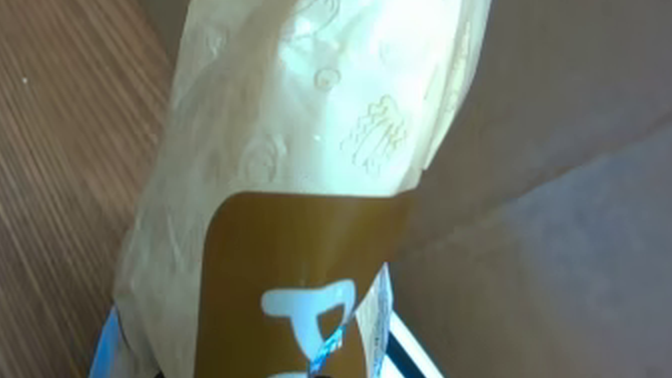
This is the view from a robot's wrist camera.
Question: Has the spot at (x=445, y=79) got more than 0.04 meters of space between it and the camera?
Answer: Yes

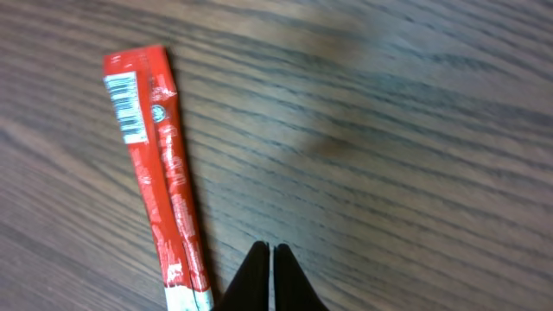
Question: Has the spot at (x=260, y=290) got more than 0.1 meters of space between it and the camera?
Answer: No

